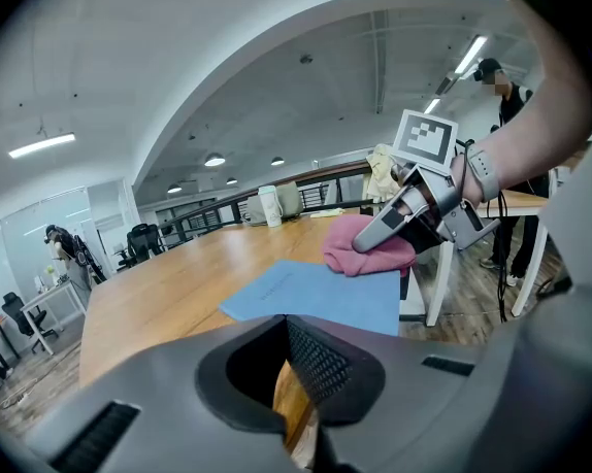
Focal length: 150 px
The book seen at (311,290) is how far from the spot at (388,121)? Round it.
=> About 647cm
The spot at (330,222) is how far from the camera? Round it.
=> About 59cm
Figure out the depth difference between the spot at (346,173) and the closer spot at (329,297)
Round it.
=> About 64cm
